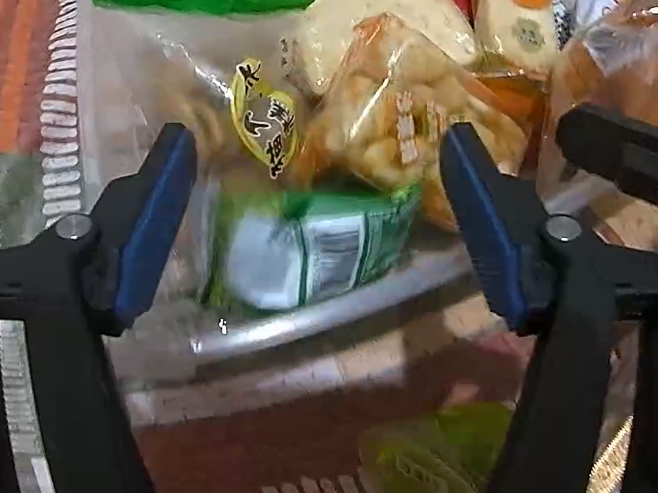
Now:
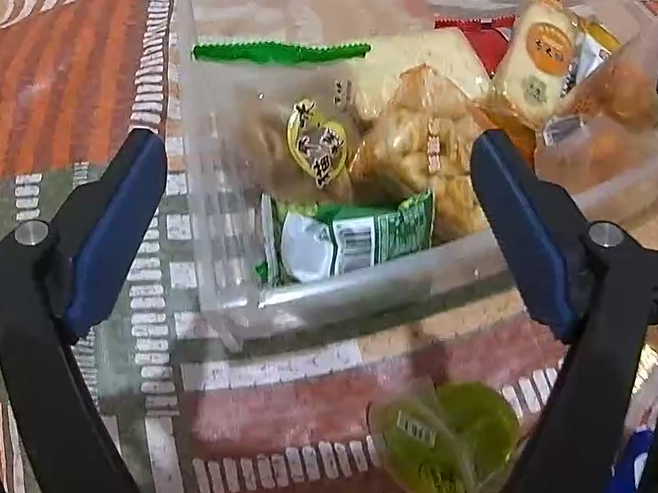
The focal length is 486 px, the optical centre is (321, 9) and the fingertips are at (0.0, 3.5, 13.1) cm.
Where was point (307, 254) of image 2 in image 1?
[265, 271]
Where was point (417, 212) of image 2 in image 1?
[409, 205]
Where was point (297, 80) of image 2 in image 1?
[230, 36]
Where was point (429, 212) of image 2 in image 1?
[415, 208]
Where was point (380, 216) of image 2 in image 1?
[371, 213]
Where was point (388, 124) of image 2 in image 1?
[341, 103]
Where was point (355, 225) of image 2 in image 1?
[336, 226]
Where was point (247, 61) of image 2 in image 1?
[164, 9]
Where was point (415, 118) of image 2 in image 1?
[378, 91]
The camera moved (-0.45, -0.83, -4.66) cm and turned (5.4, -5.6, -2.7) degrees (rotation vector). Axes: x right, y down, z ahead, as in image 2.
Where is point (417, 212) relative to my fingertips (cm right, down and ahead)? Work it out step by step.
In image 1: (409, 205)
Lens distortion: too large to triangulate
Depth ≈ 16.4 cm
Right of the camera ≈ 3.5 cm
Down from the camera ≈ 7.4 cm
Offset = (right, down, depth) − fingertips = (3.5, 7.4, 16.4) − (0.0, 3.5, 13.1) = (3.5, 3.9, 3.3) cm
Between the fingers? no
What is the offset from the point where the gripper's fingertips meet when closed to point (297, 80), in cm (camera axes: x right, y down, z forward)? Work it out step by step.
In image 1: (230, 36)
Lens distortion: small
With the camera's turn undone = (230, 36) rotated by (-5.4, 5.6, 2.7) degrees = (276, 78)
Parallax in x = 276 − 297 = -21 px
Pixels from centre = 276 − 321 = -45 px
Depth = (focal length × move right − pixels from centre × move ahead) ÷ parallax = (486 × (-0.45) − (-45) × (-4.66)) ÷ (-21) = (-218.7 − 209.7) ÷ (-21) = -428.4 ÷ (-21) = 20.4 cm
Right of the camera = (x − centre x) × depth ÷ focal length = (297 − 321) × 20.4 ÷ 486 = -1.0 cm
Down from the camera = (y − centre y) × depth ÷ focal length = (80 − 9) × 20.4 ÷ 486 = 3.0 cm
Offset = (right, down, depth) − fingertips = (-1.0, 3.0, 20.4) − (0.0, 3.5, 13.1) = (-1.0, -0.5, 7.3) cm
Between the fingers? no
